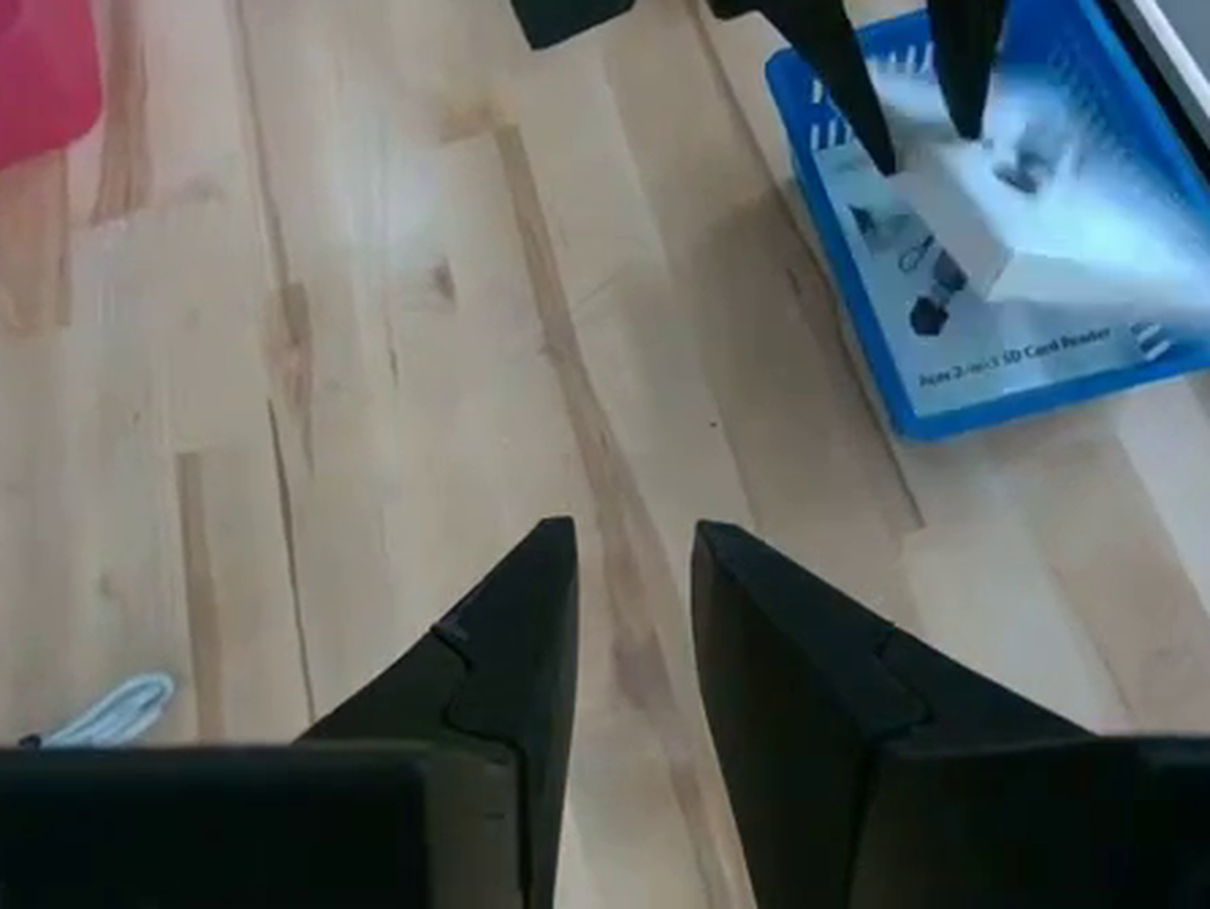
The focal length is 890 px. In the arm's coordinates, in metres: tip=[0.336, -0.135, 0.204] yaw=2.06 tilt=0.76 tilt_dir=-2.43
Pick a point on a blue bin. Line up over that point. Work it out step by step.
Blue bin: pixel (1062, 39)
Going straight down, the gripper lands at: (716, 695)
Offset right in the image ≈ 0.137 m
Offset up in the image ≈ 0.221 m
Image right, in the arm's axes = (cos(yaw), sin(yaw)) = (cos(2.06), sin(2.06)) = (-0.470, 0.883)
Image up, in the arm's axes = (-sin(yaw), cos(yaw)) = (-0.883, -0.470)
Move = offset right × image right + offset up × image up = 0.137 × (-0.470, 0.883) + 0.221 × (-0.883, -0.470) = (-0.260, 0.017) m
Target = tip + move = (0.336, -0.135) + (-0.260, 0.017) = (0.076, -0.118) m
Distance to move = √((-0.260)² + 0.017²) = 0.261 m
Lined up before moving (within 0.02 m)? 0.261 ≥ 0.02, so no
